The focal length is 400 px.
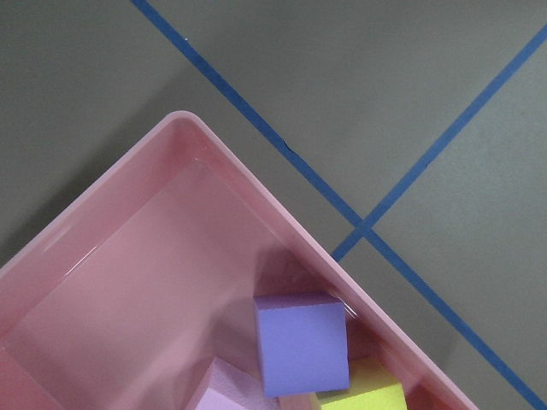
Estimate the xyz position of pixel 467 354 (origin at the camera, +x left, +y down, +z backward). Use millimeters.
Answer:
(-173, 132, -352)

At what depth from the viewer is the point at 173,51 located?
1.120 ft

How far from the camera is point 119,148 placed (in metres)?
0.334

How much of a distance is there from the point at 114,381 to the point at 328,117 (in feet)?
0.938

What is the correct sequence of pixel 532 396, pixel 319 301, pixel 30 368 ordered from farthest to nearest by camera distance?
1. pixel 532 396
2. pixel 30 368
3. pixel 319 301

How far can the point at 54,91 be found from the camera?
13.08 inches

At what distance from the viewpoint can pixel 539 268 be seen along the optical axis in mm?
360

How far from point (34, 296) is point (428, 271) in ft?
1.062

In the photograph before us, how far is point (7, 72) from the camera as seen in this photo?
1.082ft

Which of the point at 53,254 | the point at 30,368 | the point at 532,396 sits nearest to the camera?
the point at 53,254

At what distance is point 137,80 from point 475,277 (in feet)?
1.125

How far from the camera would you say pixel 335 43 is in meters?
0.353

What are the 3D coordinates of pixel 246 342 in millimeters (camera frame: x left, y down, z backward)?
(23, 115, -333)

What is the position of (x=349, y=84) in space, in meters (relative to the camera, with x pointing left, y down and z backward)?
(-0.067, -0.109, -0.353)

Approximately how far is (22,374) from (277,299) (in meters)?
0.213

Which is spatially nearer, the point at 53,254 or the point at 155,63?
the point at 53,254

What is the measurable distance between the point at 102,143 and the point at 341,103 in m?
0.208

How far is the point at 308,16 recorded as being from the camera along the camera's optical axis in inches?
13.87

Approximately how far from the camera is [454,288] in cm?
35.3

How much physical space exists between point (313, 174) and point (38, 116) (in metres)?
0.236

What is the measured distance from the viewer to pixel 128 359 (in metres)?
0.325

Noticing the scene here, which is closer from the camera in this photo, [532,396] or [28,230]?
[28,230]

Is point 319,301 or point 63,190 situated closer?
point 319,301
